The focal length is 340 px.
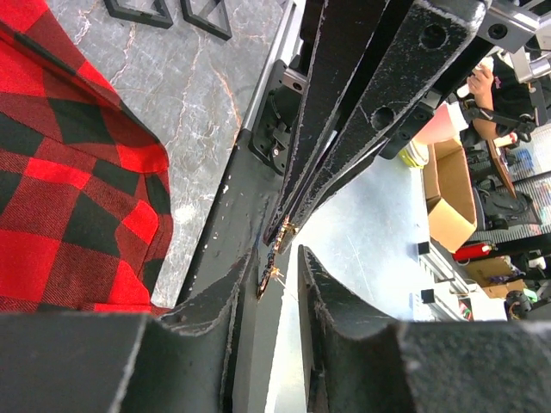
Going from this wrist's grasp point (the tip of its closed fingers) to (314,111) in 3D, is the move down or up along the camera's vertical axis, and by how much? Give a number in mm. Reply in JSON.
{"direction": "up", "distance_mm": 58}

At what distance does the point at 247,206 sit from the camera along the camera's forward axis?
0.385m

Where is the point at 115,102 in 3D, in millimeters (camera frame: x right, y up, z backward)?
(-135, 86, -274)

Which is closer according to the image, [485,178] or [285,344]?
[285,344]

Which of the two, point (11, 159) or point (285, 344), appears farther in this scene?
point (285, 344)

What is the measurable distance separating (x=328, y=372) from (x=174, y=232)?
25.5cm

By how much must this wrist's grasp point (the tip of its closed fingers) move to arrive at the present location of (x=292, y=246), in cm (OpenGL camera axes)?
(1.7, -2.9, -27.2)

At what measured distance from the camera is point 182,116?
0.353 metres

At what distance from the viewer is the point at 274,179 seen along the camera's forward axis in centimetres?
43.5

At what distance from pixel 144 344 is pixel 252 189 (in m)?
0.363

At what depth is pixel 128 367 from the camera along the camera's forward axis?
3.6 cm

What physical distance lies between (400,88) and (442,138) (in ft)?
2.634

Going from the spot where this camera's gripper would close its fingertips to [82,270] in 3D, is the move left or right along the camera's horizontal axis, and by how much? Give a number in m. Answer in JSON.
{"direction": "left", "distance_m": 0.127}

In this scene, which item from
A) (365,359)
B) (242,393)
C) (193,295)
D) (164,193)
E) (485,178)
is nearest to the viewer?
(365,359)

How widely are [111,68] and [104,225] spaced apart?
0.518ft

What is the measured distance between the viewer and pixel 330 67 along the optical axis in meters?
0.128

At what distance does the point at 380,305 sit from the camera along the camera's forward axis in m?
0.553

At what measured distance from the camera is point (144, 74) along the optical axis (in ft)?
1.077

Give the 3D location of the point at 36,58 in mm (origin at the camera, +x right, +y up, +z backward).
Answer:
(-179, 110, -244)

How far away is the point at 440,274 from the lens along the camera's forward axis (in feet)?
2.583

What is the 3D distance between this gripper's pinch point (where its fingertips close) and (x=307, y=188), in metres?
0.031

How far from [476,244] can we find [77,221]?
454.5 centimetres

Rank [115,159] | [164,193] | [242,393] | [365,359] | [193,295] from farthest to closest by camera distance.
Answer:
1. [164,193]
2. [115,159]
3. [242,393]
4. [193,295]
5. [365,359]

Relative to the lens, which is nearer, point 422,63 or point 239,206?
point 422,63

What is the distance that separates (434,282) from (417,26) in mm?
776

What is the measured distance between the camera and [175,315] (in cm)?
7.5

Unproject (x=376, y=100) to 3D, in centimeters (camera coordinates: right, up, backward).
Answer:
(3.7, 4.1, -12.7)
